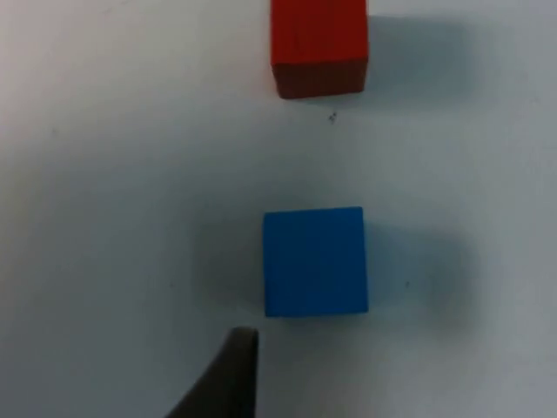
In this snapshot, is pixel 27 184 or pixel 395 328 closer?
pixel 395 328

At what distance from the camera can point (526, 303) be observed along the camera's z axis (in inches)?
11.11

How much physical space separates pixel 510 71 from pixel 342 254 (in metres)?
0.153

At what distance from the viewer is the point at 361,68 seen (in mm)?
277

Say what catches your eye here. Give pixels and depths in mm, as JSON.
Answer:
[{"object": "red cube", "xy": [317, 48], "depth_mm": 267}, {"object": "blue cube", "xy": [315, 261], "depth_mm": 250}]

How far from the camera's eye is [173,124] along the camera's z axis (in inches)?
12.69

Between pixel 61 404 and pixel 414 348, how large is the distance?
7.77 inches

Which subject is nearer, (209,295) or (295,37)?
(295,37)

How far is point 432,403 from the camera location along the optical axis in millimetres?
279

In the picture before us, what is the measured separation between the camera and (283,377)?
0.290m

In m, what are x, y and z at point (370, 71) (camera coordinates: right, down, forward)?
(0.055, -0.090, 0.314)

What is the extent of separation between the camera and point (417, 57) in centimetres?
31.2

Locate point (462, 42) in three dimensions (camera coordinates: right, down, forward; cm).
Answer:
(10.7, -10.5, 31.0)

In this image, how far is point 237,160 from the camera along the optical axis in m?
0.314

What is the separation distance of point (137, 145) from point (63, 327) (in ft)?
0.376

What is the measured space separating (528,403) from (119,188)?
0.834 feet

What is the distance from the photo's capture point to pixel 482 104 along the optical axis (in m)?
0.302
